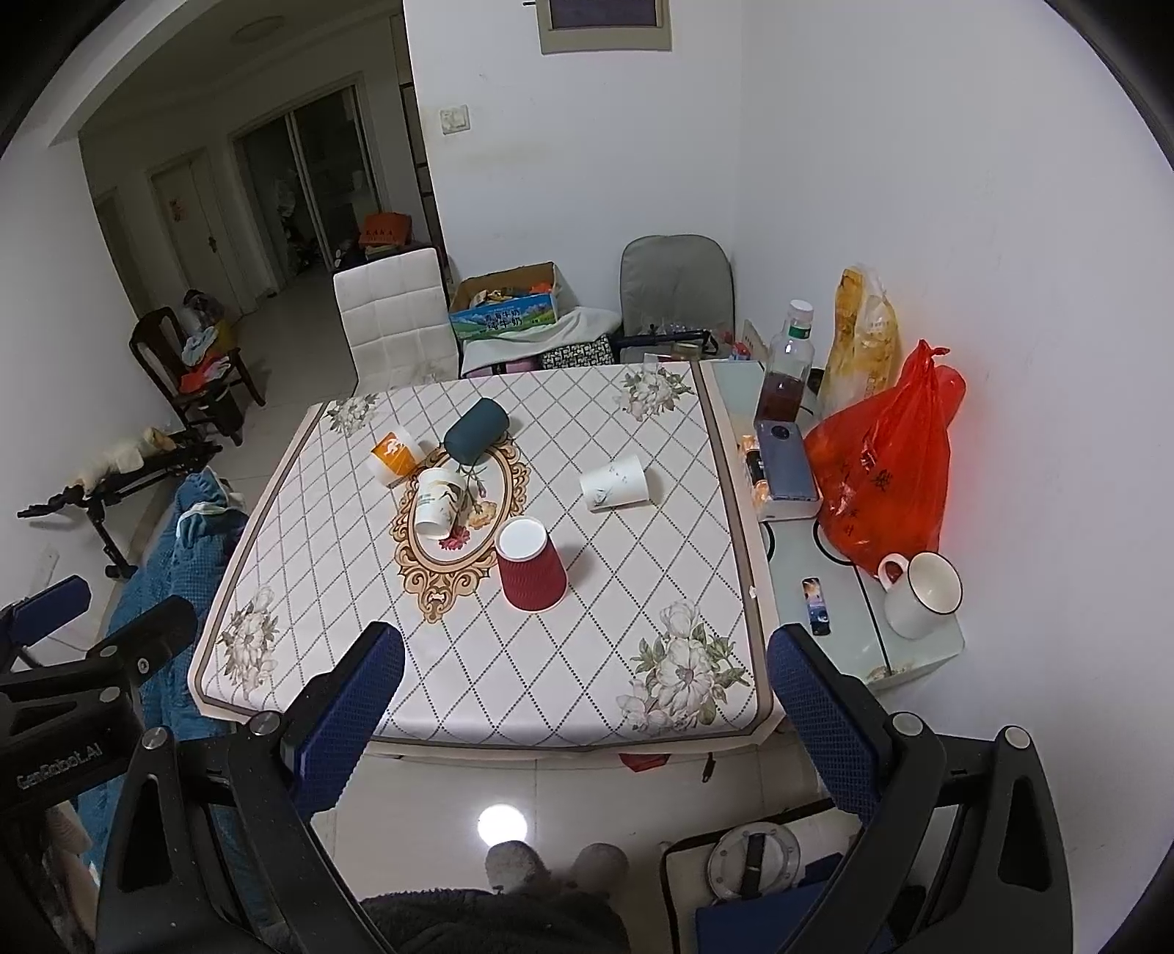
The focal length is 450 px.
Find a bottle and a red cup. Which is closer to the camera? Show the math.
Bottle: at (788, 367), depth: about 59.8 cm
Red cup: at (531, 562), depth: about 49.1 cm
Compare the depths: 49.1 < 59.8
Closer: red cup
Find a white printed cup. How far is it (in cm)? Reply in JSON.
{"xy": [434, 500], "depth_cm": 65.2}
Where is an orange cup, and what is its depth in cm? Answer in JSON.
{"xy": [395, 451], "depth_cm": 71.3}
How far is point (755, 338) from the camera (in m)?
1.25
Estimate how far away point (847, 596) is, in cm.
55.2
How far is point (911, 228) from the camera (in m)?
0.46
